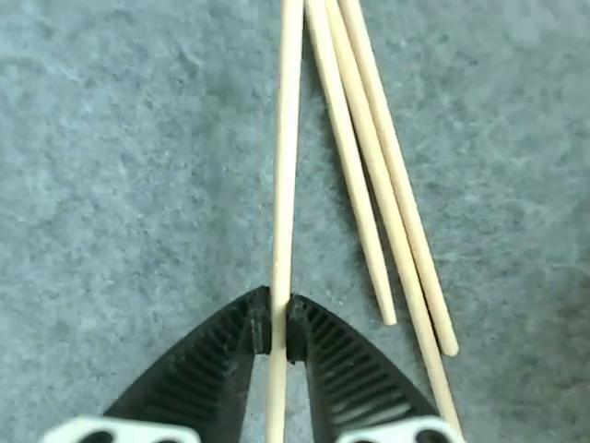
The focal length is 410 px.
Please report the distance between the lens and the point at 296,413. roughly 148 millimeters
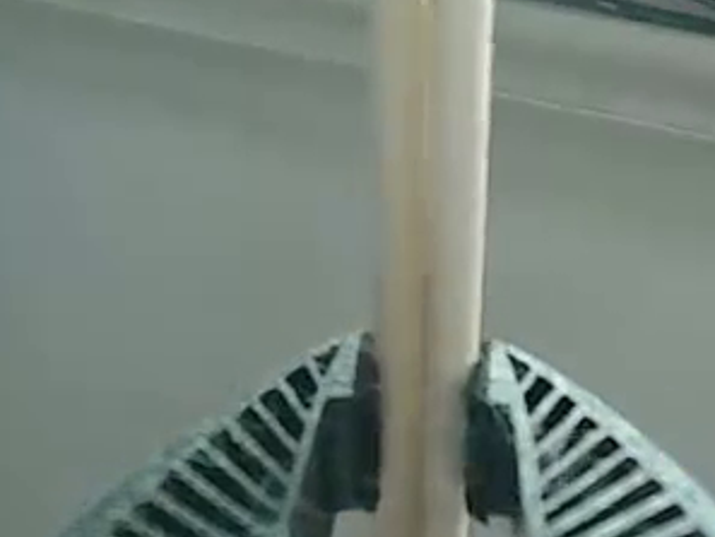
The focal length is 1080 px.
Please report the distance between the lens and the point at 619,299. roughly 333 millimeters
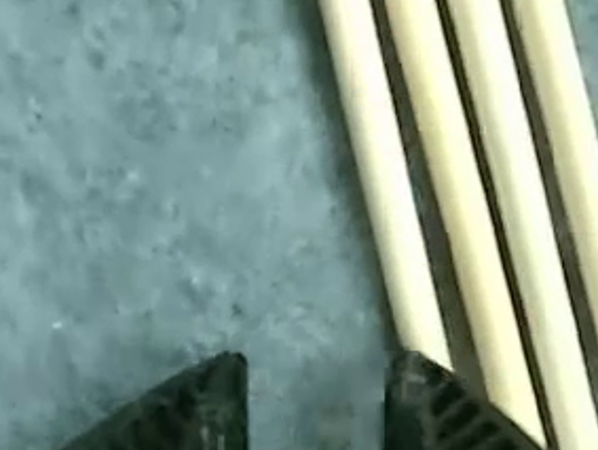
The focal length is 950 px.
Please report the distance between the lens and the point at 100,313. roughly 126 millimeters
